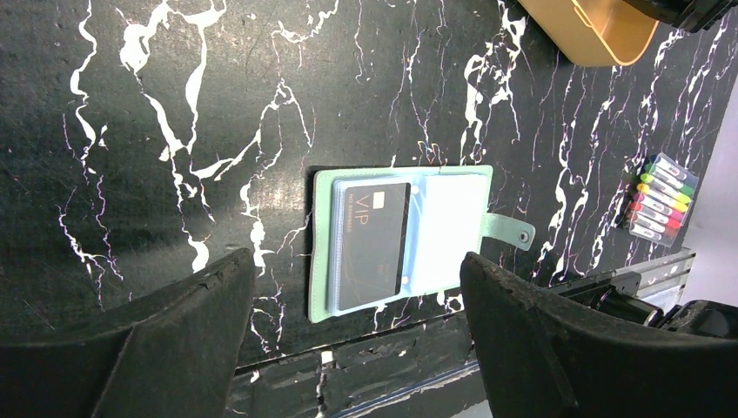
The actual length of the black VIP credit card is close to 8.4 cm.
The black VIP credit card is at a depth of 24.8 cm.
